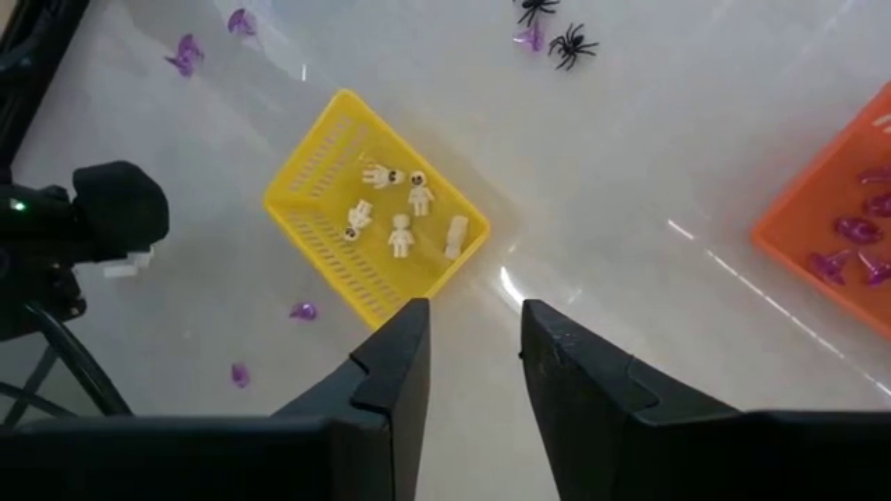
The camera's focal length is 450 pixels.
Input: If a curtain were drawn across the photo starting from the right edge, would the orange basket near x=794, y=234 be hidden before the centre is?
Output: Yes
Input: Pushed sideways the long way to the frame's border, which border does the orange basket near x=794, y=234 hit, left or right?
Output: Left
